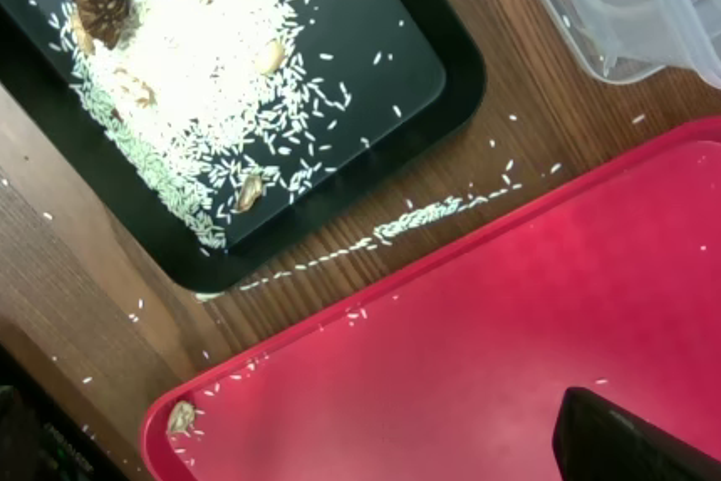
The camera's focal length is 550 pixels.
left or right from the jaws to the red tray near (639, 290)	Right
gripper line to the black tray near (2, 27), vertical (wrist cam)	Up by 4 centimeters
the black tray near (2, 27) left-right offset relative to the gripper	Left by 15 centimeters
range to the red tray near (639, 290)	31 centimeters
jaw tips to the black tray near (2, 27) forward along the gripper's pointing direction	23 centimeters
